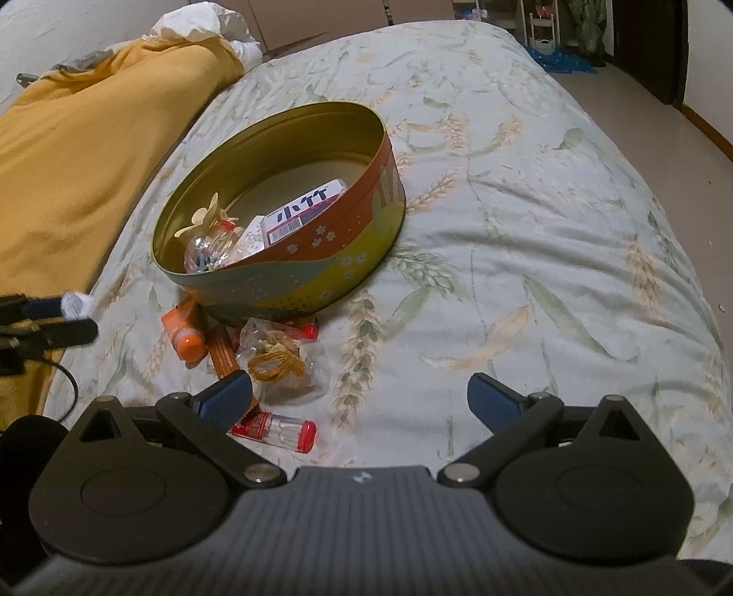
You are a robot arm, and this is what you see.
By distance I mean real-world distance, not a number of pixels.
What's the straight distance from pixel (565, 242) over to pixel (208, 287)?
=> ~28.7 cm
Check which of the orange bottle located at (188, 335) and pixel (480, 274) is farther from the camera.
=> The orange bottle located at (188, 335)
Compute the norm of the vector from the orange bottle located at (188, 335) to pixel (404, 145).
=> ~32.2 cm
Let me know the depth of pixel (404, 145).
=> ~38.8 cm
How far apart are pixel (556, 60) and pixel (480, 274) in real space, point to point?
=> ~247.3 cm
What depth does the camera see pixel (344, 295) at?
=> ~28.7 cm
